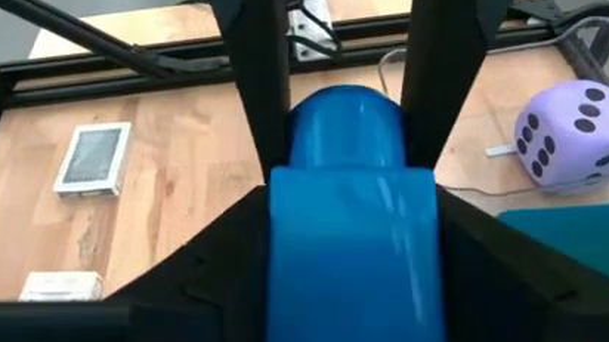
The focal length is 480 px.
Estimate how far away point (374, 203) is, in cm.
8.8
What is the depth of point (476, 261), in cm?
7.3
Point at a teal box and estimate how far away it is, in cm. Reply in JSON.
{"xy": [605, 234], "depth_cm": 39.9}
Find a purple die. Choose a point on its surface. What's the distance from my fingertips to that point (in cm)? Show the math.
Where the fingertips would meet: pixel (343, 202), depth ≈ 10.9 cm
Purple die: pixel (578, 126), depth ≈ 41.3 cm
Ahead = object depth - fingertip depth = 41.3 - 10.9 = 30.4 cm
Right of the fingertips ≈ 23.5 cm
Down from the fingertips ≈ -1.4 cm
Distance = √(ahead² + right² + down²) = √(30.4² + 23.5² + (-1.4)²) = 38.4 cm
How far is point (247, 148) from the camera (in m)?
0.539
